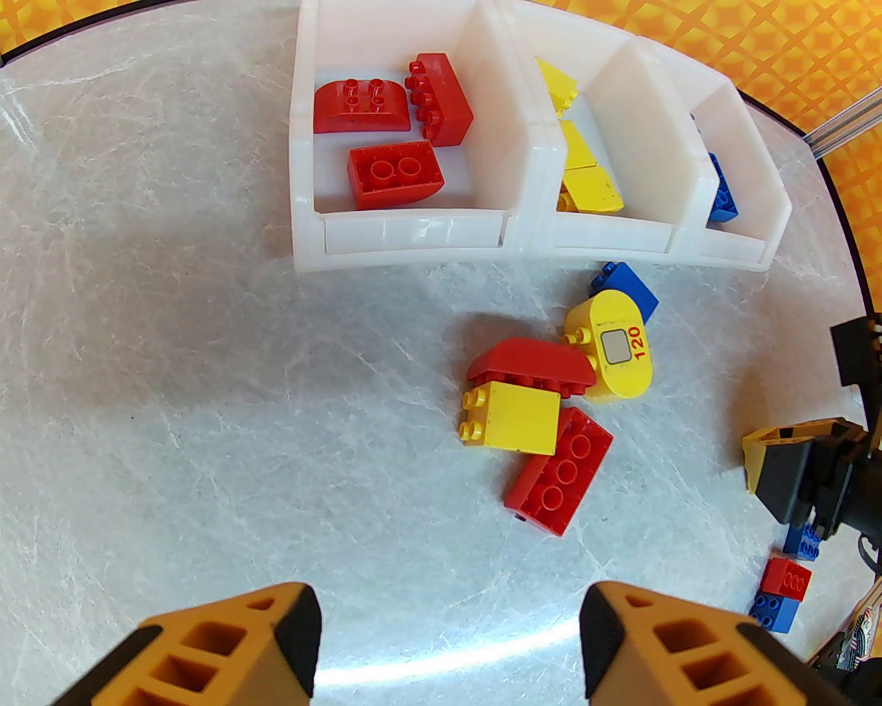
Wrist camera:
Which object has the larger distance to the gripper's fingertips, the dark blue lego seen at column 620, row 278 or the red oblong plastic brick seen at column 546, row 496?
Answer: the dark blue lego
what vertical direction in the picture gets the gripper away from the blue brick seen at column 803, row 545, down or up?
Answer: up
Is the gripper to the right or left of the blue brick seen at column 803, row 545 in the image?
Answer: left
